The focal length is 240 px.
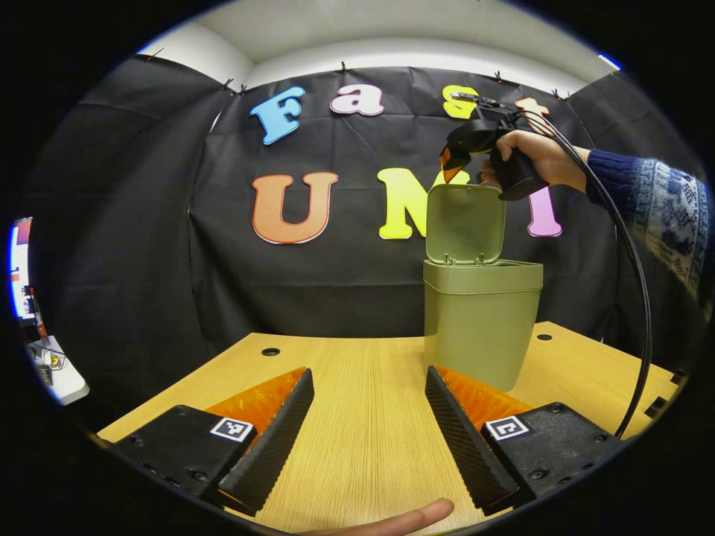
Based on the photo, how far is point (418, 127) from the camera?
2.449 feet

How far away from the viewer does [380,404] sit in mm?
350

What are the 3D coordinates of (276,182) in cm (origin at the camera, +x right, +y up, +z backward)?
(-28.3, 33.9, -74.5)

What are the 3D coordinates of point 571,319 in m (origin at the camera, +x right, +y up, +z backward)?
(0.840, -0.226, -0.631)

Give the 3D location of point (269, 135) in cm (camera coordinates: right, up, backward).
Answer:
(-34.5, 57.4, -73.5)

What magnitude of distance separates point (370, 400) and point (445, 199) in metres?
0.47

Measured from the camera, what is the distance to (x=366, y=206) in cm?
76.0

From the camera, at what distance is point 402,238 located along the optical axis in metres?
0.76

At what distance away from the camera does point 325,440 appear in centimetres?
25.4

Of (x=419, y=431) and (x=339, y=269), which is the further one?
(x=339, y=269)

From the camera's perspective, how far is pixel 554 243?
669 millimetres

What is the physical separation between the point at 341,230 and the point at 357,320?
0.34m

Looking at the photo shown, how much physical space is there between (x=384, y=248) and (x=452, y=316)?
468 millimetres

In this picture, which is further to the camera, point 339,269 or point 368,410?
point 339,269

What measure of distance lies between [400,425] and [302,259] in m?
0.61

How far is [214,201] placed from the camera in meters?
0.71

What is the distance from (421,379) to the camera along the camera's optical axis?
43.1cm

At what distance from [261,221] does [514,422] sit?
0.82m

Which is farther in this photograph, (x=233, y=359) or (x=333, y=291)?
(x=333, y=291)

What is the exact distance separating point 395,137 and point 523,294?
760 millimetres

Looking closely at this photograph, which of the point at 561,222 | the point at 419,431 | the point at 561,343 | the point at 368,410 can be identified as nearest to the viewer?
the point at 419,431

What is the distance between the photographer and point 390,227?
2.507 feet

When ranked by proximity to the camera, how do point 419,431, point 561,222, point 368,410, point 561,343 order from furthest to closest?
point 561,222 → point 561,343 → point 368,410 → point 419,431
